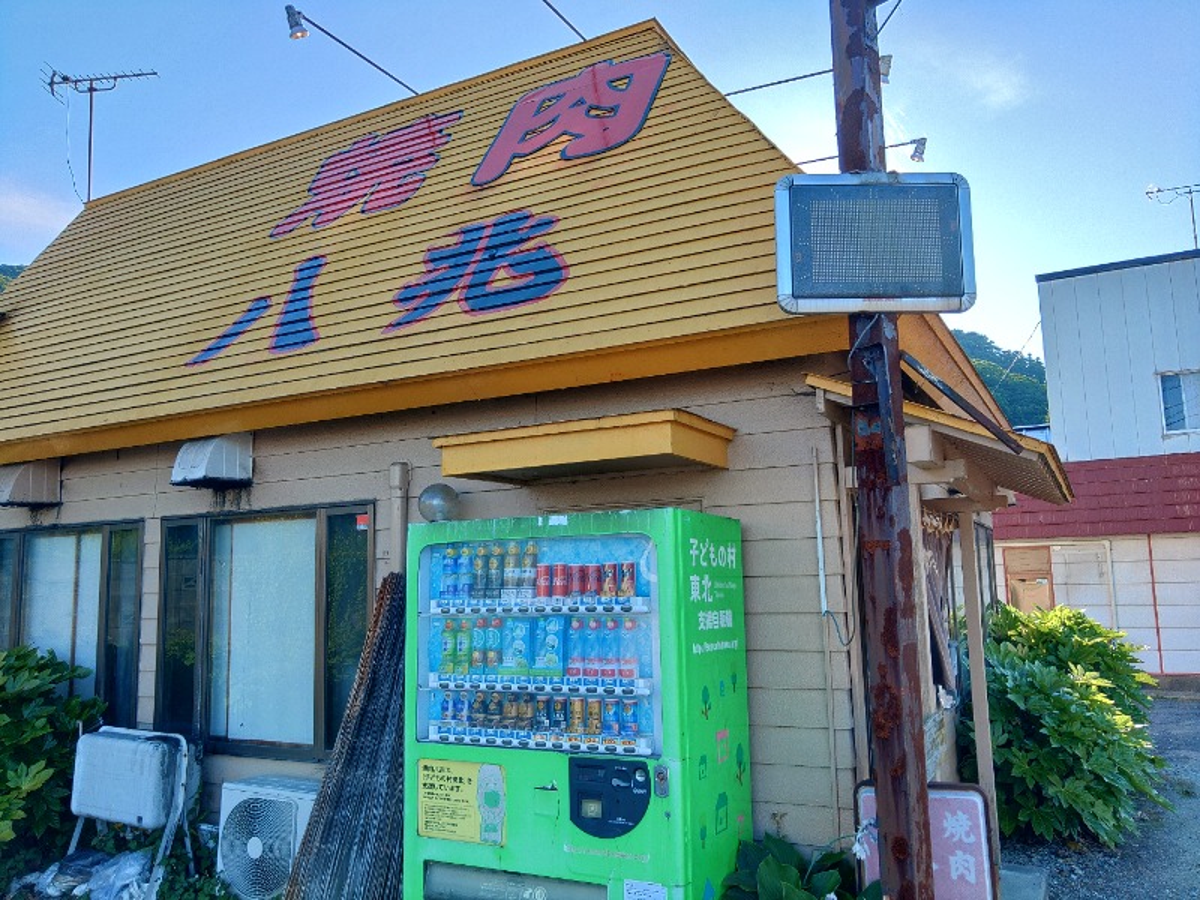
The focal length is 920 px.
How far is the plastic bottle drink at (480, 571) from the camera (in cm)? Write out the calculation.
Opposite edges: (482, 542), (478, 601)
Physical span: about 33.1 cm
Span in the image = sqrt((482 - 478)^2 + (601 - 542)^2) = 59 px
Distance from the camera = focal length * physical span / span in the image = 920 * 33.1 / 59 = 516.1 cm
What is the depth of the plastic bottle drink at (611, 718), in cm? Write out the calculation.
Opposite edges: (611, 698), (611, 737)
Physical span: about 20.0 cm
Span in the image = 737 - 698 = 39 px
Distance from the camera = focal length * physical span / span in the image = 920 * 20.0 / 39 = 471.8 cm
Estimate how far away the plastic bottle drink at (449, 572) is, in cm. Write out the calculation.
Opposite edges: (451, 544), (448, 601)
Physical span: about 33.4 cm
Span in the image = sqrt((451 - 448)^2 + (601 - 544)^2) = 57 px
Distance from the camera = focal length * physical span / span in the image = 920 * 33.4 / 57 = 539.1 cm
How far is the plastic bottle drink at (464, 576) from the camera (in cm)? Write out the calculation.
Opposite edges: (467, 544), (464, 602)
Physical span: about 33.3 cm
Span in the image = sqrt((467 - 464)^2 + (602 - 544)^2) = 58 px
Distance from the camera = focal length * physical span / span in the image = 920 * 33.3 / 58 = 528.2 cm
